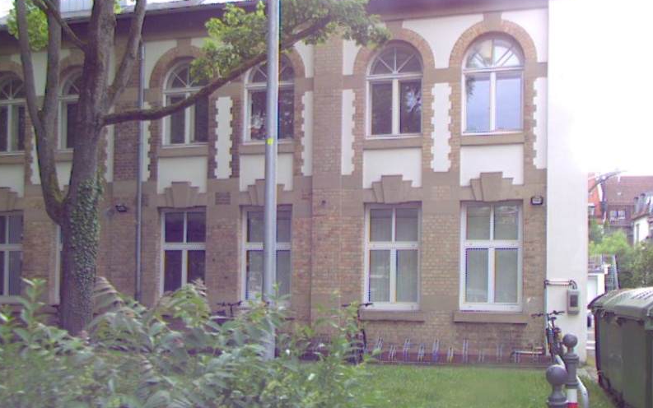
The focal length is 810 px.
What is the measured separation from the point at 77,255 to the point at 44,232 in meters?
7.24

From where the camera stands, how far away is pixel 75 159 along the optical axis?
44.0 feet

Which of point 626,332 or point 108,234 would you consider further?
point 108,234

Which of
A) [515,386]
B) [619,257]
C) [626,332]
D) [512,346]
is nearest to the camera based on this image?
[626,332]

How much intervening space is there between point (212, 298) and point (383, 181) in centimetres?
470

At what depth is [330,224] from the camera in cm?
1809

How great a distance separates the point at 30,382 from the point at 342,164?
10.3 metres

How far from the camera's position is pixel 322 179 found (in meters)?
18.2

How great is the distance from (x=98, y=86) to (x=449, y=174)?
7621 millimetres

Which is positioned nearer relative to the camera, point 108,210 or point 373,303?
point 373,303

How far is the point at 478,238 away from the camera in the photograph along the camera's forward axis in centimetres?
1767

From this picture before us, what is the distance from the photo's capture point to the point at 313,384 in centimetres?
947

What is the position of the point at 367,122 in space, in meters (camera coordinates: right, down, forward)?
(1.10, -2.15, 22.72)

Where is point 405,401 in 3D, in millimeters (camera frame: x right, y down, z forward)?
(828, 2013, 8497)

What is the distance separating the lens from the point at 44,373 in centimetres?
1006

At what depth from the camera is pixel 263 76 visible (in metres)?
6.55

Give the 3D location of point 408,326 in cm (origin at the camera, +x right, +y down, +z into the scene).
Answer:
(176, 255, 1755)

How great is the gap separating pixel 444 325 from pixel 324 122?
5.03 m

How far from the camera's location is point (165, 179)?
63.2 feet

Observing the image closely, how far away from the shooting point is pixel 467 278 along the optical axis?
17.9 m

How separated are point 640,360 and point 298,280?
10.9m

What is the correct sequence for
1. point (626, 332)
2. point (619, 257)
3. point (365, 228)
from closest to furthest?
point (626, 332), point (365, 228), point (619, 257)

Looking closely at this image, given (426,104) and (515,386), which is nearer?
(515,386)
